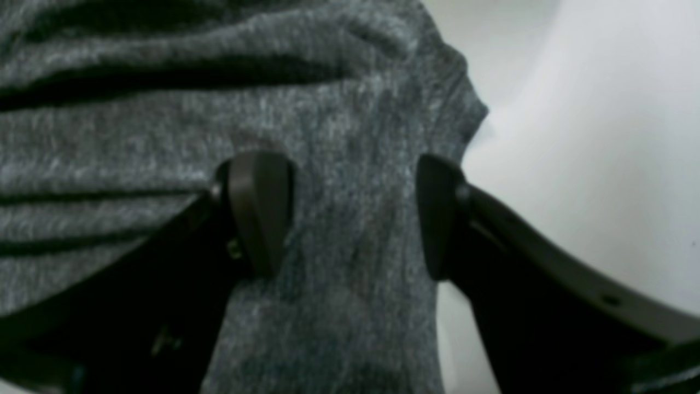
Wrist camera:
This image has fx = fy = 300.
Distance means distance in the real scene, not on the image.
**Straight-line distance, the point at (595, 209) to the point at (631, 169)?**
about 2.7 cm

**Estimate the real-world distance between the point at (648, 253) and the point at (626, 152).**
about 5.5 cm

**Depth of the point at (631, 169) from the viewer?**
about 14.9 cm

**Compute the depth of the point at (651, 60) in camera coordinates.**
about 14.7 cm

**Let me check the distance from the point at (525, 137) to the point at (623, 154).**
about 5.2 cm

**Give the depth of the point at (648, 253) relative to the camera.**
about 15.4 cm

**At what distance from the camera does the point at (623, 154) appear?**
about 14.8 cm

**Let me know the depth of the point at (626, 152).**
about 14.8 cm

